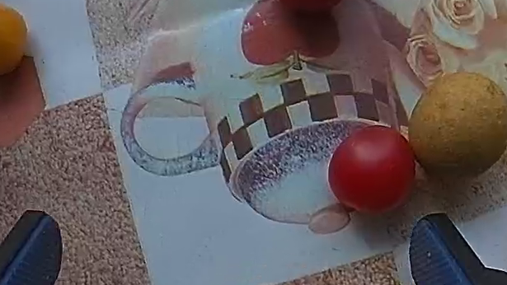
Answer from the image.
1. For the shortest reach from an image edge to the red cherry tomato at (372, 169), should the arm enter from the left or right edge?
right
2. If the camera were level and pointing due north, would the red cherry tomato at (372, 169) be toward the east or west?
east
